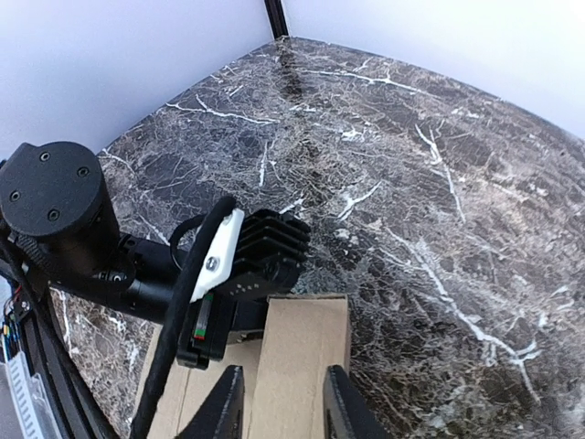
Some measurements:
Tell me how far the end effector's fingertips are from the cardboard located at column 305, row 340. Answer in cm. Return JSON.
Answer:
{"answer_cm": 8.3}
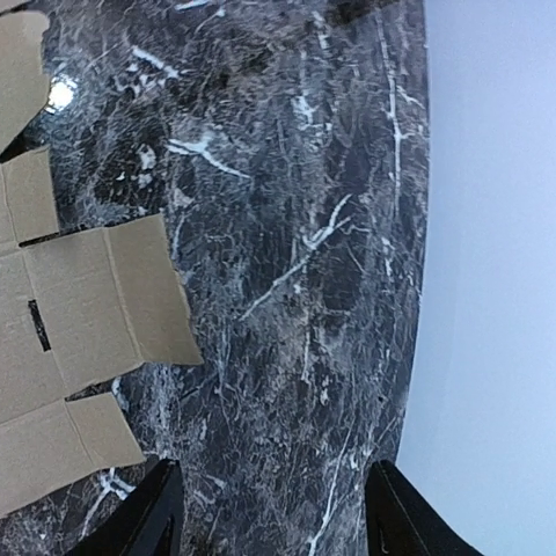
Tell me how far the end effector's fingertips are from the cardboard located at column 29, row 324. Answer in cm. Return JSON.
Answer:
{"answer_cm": 17.0}
